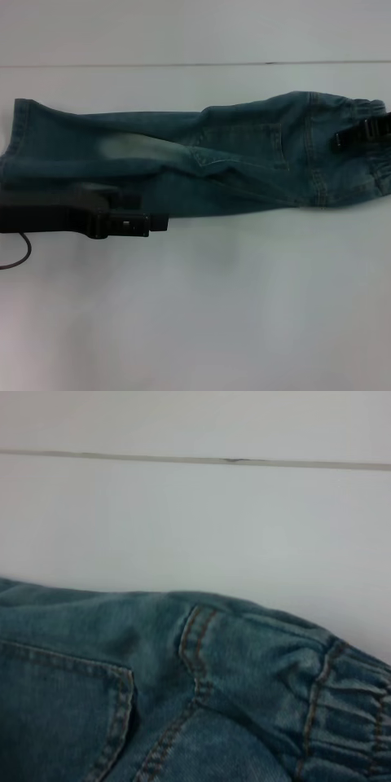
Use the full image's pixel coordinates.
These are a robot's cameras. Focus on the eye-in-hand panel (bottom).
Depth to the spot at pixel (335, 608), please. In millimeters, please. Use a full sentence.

The z-distance from the camera to the spot at pixel (335, 608) is 252 millimeters.

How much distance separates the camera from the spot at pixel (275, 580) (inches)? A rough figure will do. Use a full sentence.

Along the camera's viewing axis, the spot at pixel (275, 580) is 11 inches out.

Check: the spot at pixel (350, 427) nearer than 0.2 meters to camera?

no

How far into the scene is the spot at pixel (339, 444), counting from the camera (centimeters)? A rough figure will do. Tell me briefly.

The spot at pixel (339, 444) sits 30 centimeters from the camera.

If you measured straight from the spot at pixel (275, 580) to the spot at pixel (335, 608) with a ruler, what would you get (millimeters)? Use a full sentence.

The spot at pixel (335, 608) lies at a distance from the spot at pixel (275, 580) of about 35 millimeters.

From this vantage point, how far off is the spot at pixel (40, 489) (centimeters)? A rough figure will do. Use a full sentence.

The distance between the lens and the spot at pixel (40, 489) is 35 centimeters.

